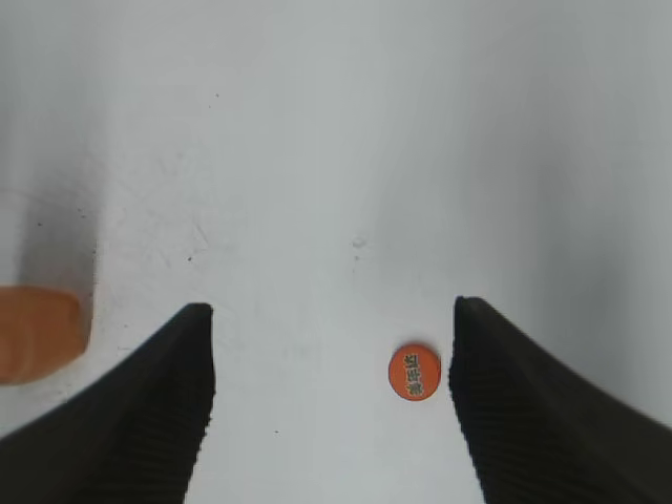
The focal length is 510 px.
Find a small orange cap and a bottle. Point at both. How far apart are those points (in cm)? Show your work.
Small orange cap: pixel (414, 372), depth ≈ 28.0 cm
Bottle: pixel (43, 338), depth ≈ 30.4 cm
Gap across the image ≈ 21.4 cm
Depth gap = 30.4 − 28.0 = 2.4 cm
Distance = √(gap across the image² + depth gap²) = √(21.4² + 2.4²) = 21.5 cm
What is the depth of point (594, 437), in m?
0.07
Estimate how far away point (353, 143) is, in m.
0.31
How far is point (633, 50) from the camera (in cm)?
27.9
